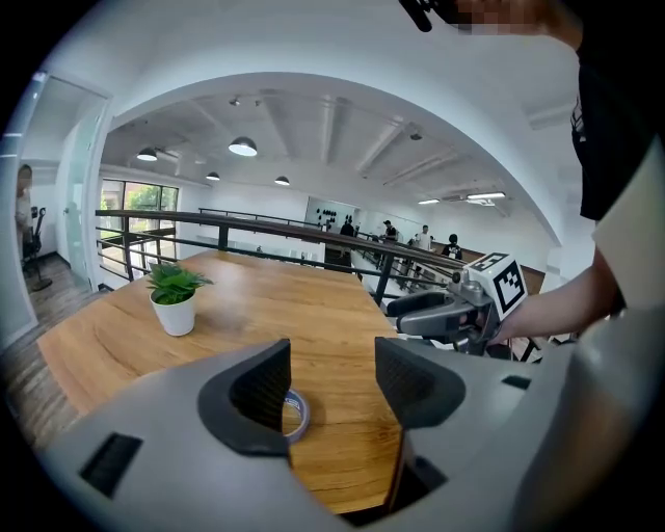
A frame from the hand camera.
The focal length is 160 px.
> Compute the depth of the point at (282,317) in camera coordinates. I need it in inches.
The camera is 18.0 inches from the point at (282,317).
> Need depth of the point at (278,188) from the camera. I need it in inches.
About 218.9 inches from the camera.
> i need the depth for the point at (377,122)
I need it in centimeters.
275.6 centimeters or so.
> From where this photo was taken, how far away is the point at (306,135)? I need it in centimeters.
Approximately 384.0 centimeters.
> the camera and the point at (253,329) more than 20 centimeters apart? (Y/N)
Y.
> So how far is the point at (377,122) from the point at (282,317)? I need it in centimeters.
Roughly 424.7 centimeters in a straight line.
